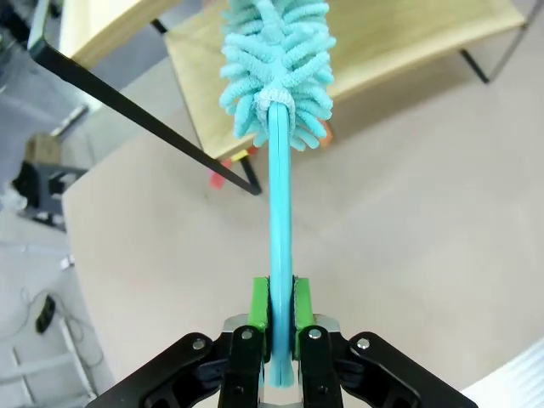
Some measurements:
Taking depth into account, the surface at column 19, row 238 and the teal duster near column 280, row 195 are 258.2 cm apart.
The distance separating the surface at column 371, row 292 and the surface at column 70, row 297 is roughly 187.5 cm.
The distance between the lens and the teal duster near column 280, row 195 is 13.4 cm.
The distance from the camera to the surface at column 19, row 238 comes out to 177.8 cm.
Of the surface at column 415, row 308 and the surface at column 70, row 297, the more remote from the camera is the surface at column 70, row 297.
